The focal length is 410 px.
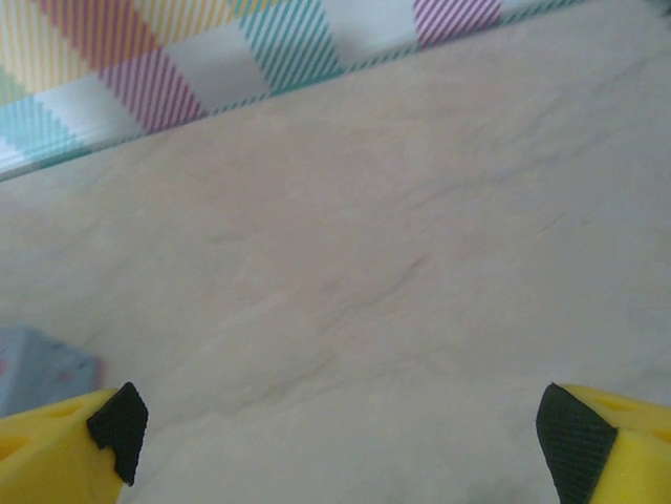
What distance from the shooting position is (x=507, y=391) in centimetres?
24.3

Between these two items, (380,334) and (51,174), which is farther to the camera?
(51,174)

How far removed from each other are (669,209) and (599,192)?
0.135ft

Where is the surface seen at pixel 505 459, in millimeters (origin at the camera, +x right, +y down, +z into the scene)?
(97, 114, 225)

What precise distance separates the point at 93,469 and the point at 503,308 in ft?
0.813

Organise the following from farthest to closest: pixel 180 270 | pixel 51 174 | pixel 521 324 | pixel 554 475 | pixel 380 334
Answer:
pixel 51 174
pixel 180 270
pixel 380 334
pixel 521 324
pixel 554 475

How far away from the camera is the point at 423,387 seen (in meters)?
0.258

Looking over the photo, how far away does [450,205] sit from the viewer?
0.320m

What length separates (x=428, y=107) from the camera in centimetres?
38.2

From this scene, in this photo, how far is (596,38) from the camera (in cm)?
36.5

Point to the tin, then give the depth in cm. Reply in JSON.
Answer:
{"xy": [42, 369], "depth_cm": 28.4}

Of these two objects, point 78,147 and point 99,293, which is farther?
point 78,147

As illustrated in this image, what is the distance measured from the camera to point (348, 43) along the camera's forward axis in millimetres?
444

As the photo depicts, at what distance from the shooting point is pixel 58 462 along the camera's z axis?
0.068 m

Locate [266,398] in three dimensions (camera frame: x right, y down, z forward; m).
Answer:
(-0.044, 0.100, 0.284)

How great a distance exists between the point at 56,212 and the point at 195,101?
20.7cm

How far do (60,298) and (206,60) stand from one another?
0.290m

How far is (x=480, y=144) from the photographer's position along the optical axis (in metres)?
0.342
